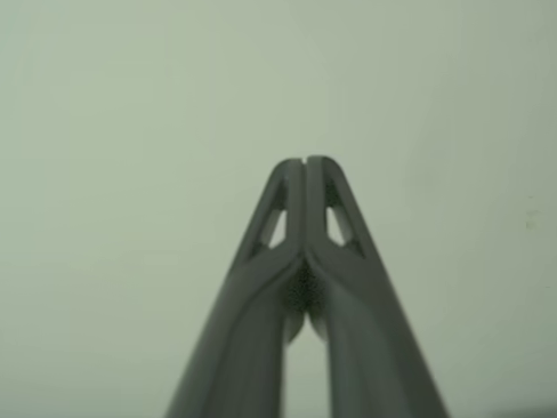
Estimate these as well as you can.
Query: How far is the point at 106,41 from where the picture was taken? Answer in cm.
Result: Around 66.8 cm.
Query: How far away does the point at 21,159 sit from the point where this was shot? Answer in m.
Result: Its depth is about 0.765 m.
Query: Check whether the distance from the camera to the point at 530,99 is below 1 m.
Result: Yes
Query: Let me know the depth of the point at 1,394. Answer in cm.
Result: Looks like 103.4 cm.
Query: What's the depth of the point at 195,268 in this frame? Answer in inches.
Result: About 34.3 in from the camera.
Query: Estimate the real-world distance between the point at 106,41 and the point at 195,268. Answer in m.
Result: Approximately 0.364 m.
